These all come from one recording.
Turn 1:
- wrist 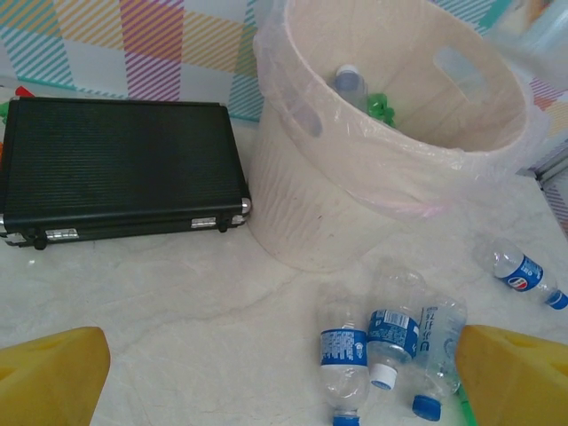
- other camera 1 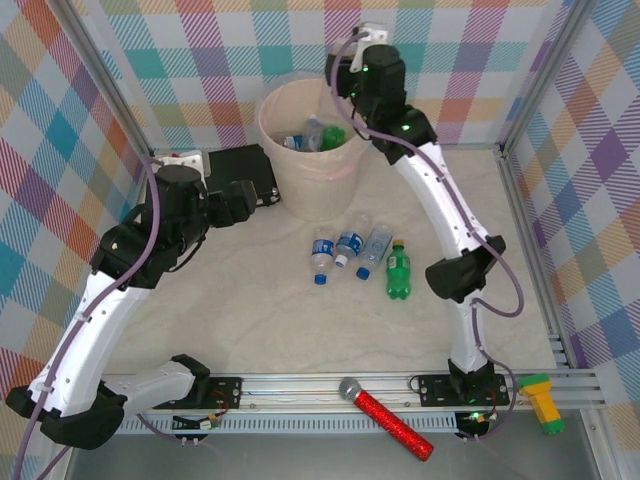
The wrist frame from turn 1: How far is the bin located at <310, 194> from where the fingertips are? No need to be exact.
28 cm from the fingertips.
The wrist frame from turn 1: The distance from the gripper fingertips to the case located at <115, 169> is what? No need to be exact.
I estimate 43 cm.
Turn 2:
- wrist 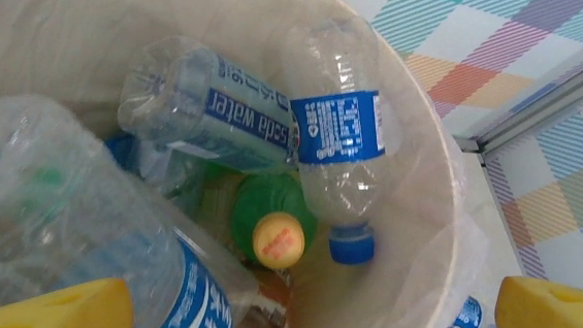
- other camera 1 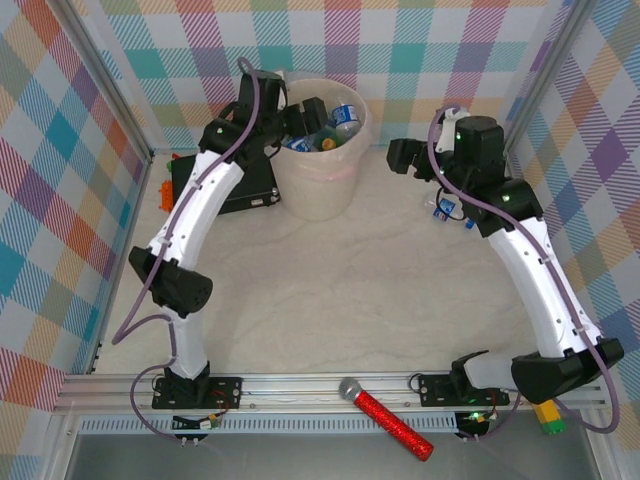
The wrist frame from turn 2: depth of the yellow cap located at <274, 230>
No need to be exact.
I'd say 23 cm.
